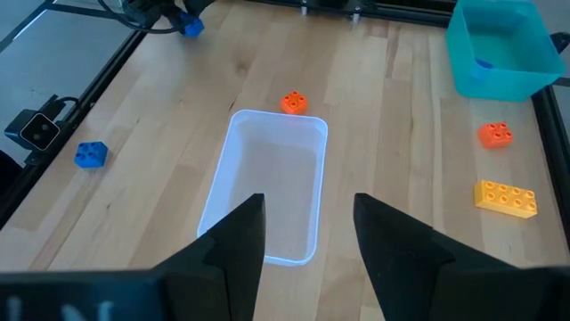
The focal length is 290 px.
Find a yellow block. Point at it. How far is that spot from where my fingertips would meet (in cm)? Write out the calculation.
Where the fingertips would meet: pixel (313, 210), depth ≈ 10.9 cm
Yellow block: pixel (501, 197), depth ≈ 37.1 cm
Forward = object depth − fingertip depth = 37.1 − 10.9 = 26.2 cm
Right of the fingertips ≈ 26.8 cm
Down from the fingertips ≈ 2.9 cm
Straight-line distance = √(forward² + right² + down²) = √(26.2² + 26.8² + 2.9²) = 37.6 cm
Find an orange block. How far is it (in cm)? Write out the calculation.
Position in the image: (495, 135)
Edges: (494, 123), (496, 147)
Span in the image = √((496 − 494)² + (147 − 123)²) = 24 px
Physical span ≈ 3.6 cm
Depth = focal length × physical span / span in the image = 290 × 3.6 / 24 = 43.5 cm
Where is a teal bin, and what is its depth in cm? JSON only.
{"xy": [505, 59], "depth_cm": 52.0}
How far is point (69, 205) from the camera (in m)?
0.396
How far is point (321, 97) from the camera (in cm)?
48.7
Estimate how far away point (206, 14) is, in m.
0.605
